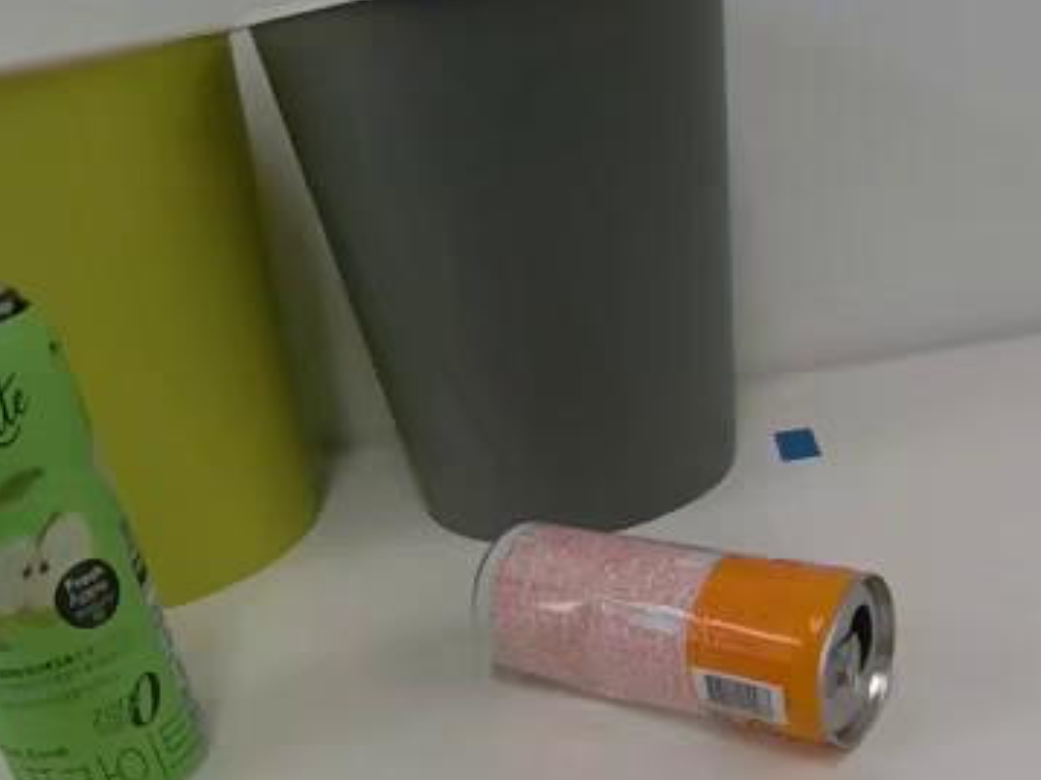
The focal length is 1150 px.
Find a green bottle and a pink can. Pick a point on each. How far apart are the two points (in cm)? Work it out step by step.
Green bottle: at (33, 545), depth ≈ 33.5 cm
Pink can: at (684, 633), depth ≈ 34.8 cm
Offset in the image plane ≈ 19.5 cm
Depth offset = 34.8 - 33.5 = 1.3 cm
Straight-line distance = sqrt(offset in the image plane^2 + depth offset^2) = sqrt(19.5^2 + 1.3^2) = 19.5 cm
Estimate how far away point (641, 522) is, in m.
0.51
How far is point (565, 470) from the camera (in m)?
0.49
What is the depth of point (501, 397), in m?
0.47
